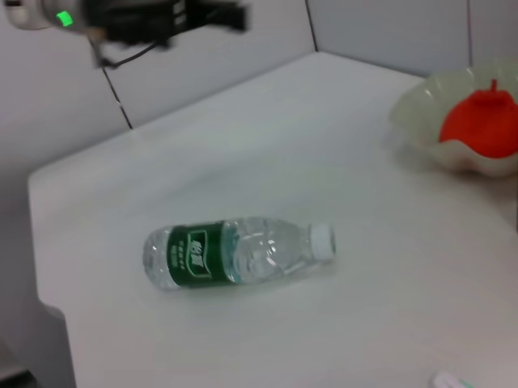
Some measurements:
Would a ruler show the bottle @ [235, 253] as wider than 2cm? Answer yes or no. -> Yes.
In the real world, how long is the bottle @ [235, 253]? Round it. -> It comes to about 18cm.
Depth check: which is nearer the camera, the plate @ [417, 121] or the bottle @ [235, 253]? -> Going with the bottle.
